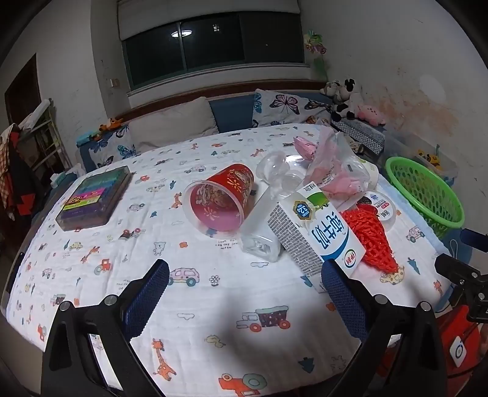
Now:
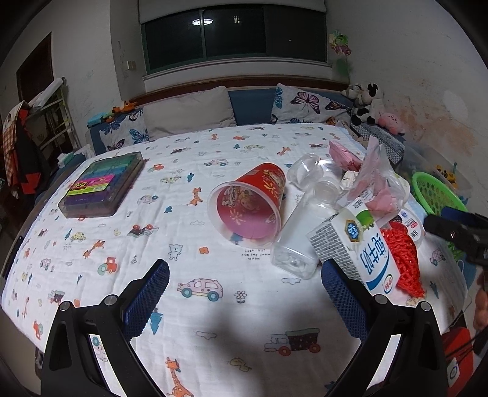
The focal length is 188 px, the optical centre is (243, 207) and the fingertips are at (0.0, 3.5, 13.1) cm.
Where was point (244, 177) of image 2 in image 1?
[212, 177]
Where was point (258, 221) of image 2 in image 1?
[230, 216]
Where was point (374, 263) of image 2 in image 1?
[330, 239]
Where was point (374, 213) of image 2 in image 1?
[337, 196]
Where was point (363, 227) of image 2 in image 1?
[315, 207]
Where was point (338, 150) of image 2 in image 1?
[301, 144]
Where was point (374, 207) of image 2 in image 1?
[333, 191]
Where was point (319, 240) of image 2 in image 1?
[274, 222]
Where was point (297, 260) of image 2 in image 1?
[262, 245]
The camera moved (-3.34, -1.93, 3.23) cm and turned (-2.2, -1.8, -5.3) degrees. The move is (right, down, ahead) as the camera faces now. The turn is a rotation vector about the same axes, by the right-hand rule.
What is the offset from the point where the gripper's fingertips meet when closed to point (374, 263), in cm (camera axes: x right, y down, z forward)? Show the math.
Same point in image 1: (330, 239)
Lens distortion: too large to triangulate
Estimated depth ≈ 14.1 cm
Right of the camera ≈ 12.5 cm
Down from the camera ≈ 5.3 cm
From the fingertips = (right, down, depth) - fingertips = (12.5, 5.3, 14.1) - (0.0, 3.5, 13.1) = (12.5, 1.8, 1.0) cm
Between the fingers? no
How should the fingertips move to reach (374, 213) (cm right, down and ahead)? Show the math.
Same point in image 1: (337, 196)
Lens distortion: too large to triangulate
Estimated depth ≈ 19.6 cm
Right of the camera ≈ 16.7 cm
Down from the camera ≈ 0.7 cm
From the fingertips = (right, down, depth) - fingertips = (16.7, 0.7, 19.6) - (0.0, 3.5, 13.1) = (16.7, -2.8, 6.5) cm
Between the fingers? no
